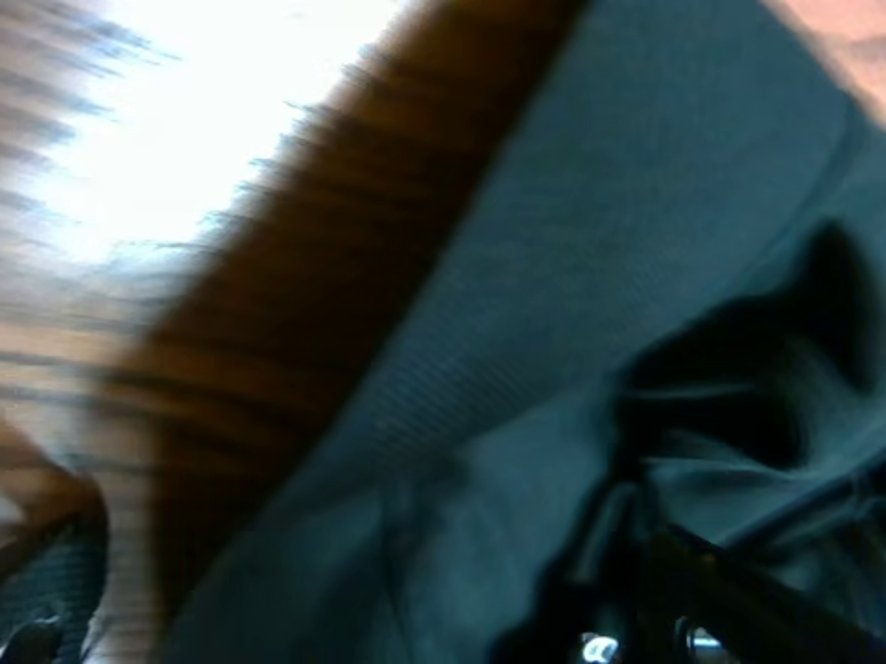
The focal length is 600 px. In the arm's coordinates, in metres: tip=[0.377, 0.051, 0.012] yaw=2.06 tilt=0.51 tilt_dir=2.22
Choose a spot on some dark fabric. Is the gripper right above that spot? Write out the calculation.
Dark fabric: pixel (693, 292)
Spot straight below the gripper: (319, 483)
Gap right in the image: about 0.076 m
Gap up in the image: about 0.031 m
Image right, in the arm's axes = (cos(yaw), sin(yaw)) = (cos(2.06), sin(2.06)) = (-0.470, 0.883)
Image up, in the arm's axes = (-sin(yaw), cos(yaw)) = (-0.883, -0.470)
Move = gap right * image right + gap up * image up = 0.076 * (-0.470, 0.883) + 0.031 * (-0.883, -0.470) = (-0.063, 0.053) m
Target = tip + move = (0.377, 0.051) + (-0.063, 0.053) = (0.314, 0.104) m
Length of the move = sqrt((-0.063)^2 + 0.053^2) = 0.082 m
Lined up (within 0.02 m)? 0.082 >= 0.02, so no
